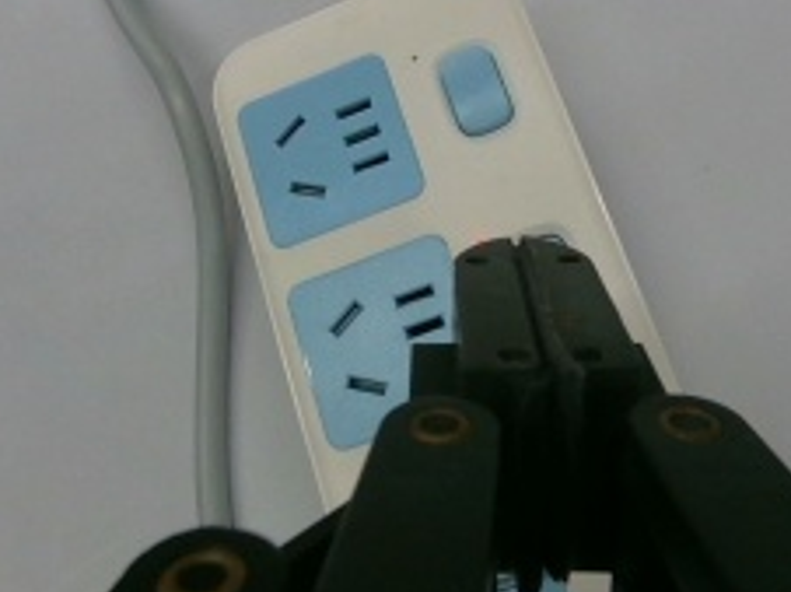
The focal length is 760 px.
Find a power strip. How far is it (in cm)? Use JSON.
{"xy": [414, 180], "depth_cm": 15.4}
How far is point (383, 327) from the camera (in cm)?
14.9
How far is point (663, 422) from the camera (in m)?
0.07
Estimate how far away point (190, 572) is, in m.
0.06
